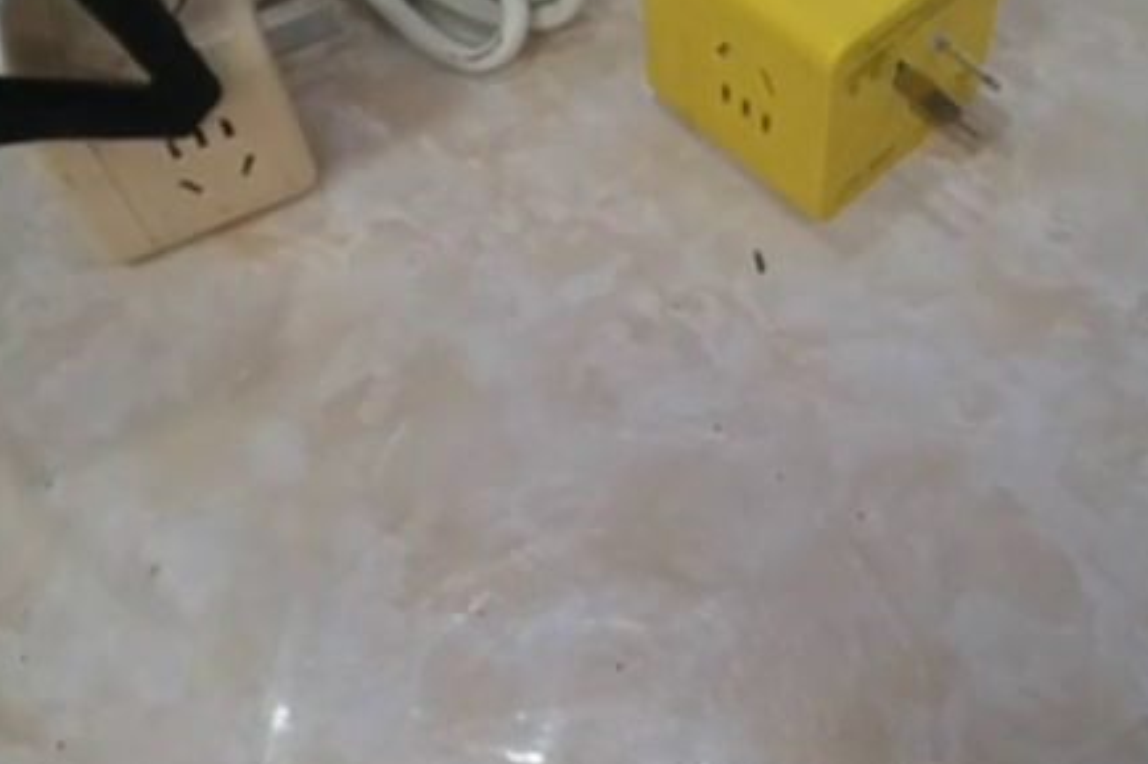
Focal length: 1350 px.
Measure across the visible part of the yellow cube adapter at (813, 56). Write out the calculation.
True span: about 7.9 cm
Edges: (649, 56), (985, 56)
Apparent span = 985 - 649 = 336 px
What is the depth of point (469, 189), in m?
0.320
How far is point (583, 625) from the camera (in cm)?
27.7
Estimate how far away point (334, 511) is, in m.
0.290
